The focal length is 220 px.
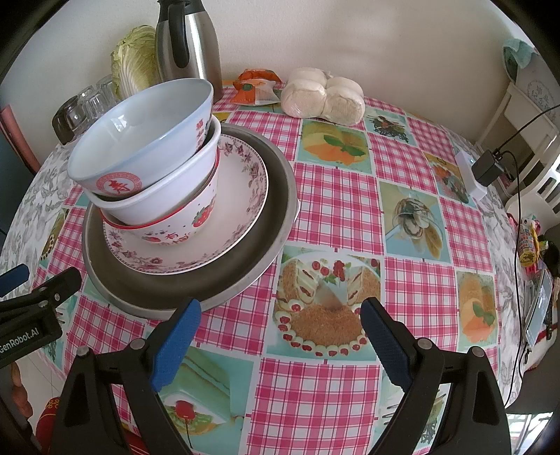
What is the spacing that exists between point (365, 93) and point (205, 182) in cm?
54.1

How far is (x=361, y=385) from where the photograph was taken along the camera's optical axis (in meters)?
0.169

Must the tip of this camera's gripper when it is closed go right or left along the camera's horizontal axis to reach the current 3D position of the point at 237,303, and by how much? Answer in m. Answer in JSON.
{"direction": "left", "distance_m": 0.042}

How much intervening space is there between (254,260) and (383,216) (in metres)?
0.188

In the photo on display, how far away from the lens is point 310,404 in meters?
0.160

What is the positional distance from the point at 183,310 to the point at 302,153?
0.913ft

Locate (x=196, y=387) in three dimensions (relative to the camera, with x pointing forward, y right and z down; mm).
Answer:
(161, -80, 143)

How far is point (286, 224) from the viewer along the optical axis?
0.177m

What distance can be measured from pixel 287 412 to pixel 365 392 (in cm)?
8.1

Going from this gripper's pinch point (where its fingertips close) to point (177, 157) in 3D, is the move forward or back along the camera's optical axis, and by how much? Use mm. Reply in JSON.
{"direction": "back", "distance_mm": 26}

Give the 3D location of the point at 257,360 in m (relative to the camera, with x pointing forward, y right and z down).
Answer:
(0.180, -0.020, 0.113)

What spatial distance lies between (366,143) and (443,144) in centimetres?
25.1

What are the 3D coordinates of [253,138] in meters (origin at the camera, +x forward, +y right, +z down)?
(0.228, -0.029, -0.118)

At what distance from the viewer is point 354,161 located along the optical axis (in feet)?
0.979

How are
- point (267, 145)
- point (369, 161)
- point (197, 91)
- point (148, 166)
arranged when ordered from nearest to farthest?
point (148, 166)
point (197, 91)
point (267, 145)
point (369, 161)

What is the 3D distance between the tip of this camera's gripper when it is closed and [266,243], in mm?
56

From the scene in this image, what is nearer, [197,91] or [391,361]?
[391,361]

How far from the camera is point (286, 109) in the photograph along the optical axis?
1.071 feet

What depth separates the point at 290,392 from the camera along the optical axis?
0.545ft

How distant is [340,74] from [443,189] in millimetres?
378

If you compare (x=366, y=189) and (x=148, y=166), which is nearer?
(x=148, y=166)

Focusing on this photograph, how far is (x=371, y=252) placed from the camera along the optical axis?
235 mm

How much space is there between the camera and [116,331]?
0.173 meters

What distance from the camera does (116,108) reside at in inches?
4.65

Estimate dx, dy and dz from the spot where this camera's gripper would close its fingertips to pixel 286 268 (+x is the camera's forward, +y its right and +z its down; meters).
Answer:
(0.094, 0.006, -0.007)

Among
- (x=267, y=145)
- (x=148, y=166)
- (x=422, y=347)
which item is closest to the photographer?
(x=422, y=347)

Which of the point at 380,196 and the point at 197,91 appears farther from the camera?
the point at 380,196
